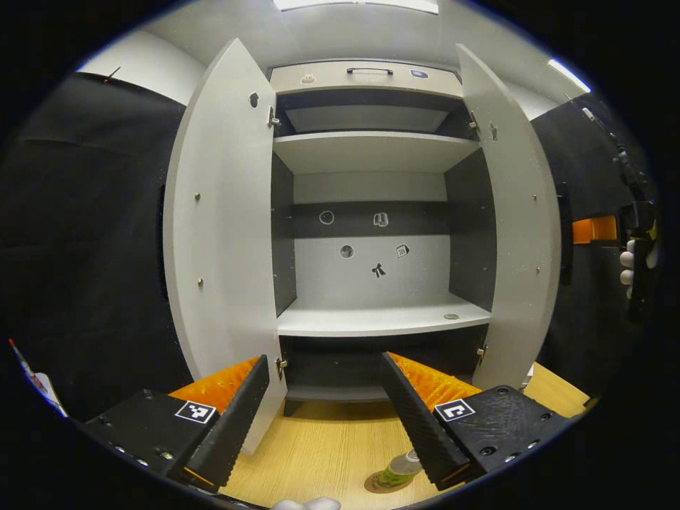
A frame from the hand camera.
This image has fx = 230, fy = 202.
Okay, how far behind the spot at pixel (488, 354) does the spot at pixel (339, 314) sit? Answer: 16.0 cm.
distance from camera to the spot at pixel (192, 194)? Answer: 17.7 cm.
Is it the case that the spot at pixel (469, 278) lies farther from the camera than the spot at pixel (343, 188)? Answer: No.
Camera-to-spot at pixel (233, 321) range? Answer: 25.2 cm.
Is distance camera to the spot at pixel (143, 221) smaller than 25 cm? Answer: No.
